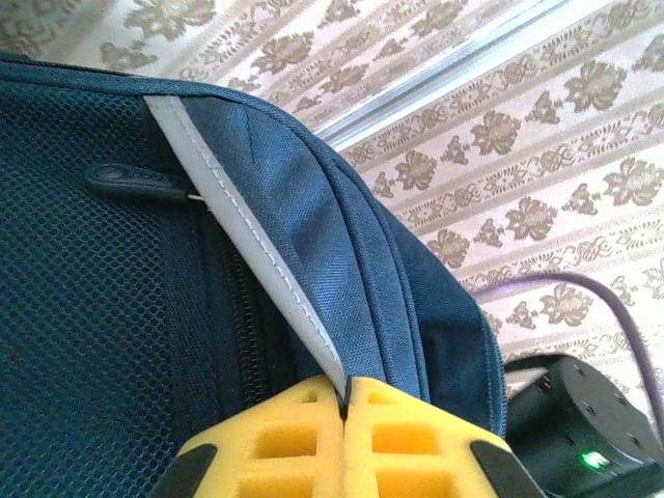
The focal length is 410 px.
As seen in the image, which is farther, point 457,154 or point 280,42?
point 457,154

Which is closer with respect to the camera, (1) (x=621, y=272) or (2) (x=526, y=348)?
(1) (x=621, y=272)

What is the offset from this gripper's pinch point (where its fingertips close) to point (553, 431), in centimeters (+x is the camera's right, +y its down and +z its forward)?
(10.8, 5.7, 10.8)

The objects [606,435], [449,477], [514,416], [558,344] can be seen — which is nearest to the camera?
[449,477]

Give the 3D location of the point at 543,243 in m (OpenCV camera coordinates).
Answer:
(0.314, -0.010, 0.608)

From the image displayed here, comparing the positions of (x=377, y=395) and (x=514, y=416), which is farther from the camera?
(x=514, y=416)

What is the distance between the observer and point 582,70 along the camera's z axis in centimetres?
54.5

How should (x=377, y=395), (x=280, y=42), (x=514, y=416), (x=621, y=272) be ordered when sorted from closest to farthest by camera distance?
1. (x=377, y=395)
2. (x=514, y=416)
3. (x=280, y=42)
4. (x=621, y=272)

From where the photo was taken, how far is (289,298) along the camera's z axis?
80 millimetres

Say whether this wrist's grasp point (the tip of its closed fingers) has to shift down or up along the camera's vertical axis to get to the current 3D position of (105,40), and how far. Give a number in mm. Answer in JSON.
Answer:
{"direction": "up", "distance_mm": 186}

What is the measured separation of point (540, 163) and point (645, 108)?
138 millimetres

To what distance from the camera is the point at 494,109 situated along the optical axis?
0.605 m

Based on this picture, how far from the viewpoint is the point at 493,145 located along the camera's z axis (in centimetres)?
61.5

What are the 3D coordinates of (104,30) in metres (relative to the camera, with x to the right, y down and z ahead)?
(-0.162, -0.154, 0.281)

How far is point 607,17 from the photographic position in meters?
0.523

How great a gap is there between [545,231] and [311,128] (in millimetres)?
403

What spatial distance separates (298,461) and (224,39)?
370 mm

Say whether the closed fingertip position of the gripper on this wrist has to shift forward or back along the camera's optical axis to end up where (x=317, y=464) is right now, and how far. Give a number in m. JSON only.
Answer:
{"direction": "back", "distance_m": 0.036}

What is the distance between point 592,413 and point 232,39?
1.236ft

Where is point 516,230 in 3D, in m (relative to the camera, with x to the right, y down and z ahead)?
(0.279, -0.029, 0.622)

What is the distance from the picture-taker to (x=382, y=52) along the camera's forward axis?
500 mm

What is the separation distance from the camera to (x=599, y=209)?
567 millimetres

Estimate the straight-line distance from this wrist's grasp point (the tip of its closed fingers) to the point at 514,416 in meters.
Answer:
0.170

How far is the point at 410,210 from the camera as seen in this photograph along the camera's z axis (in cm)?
69.2

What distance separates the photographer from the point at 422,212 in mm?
683

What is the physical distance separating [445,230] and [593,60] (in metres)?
0.308

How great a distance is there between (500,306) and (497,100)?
0.321 meters
